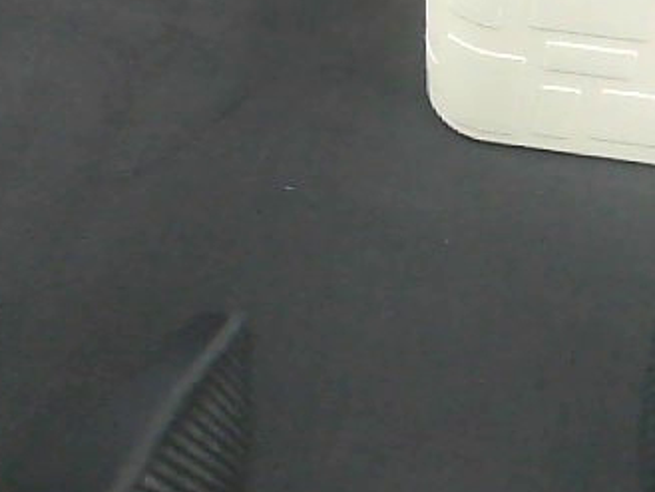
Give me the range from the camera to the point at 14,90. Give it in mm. 479 mm
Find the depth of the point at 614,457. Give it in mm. 369 mm
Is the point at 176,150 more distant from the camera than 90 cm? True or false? False
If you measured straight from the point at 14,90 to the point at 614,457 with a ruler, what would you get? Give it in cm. 31.1 cm
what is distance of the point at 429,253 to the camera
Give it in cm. 42.0 cm
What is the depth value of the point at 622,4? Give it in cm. 35.5 cm
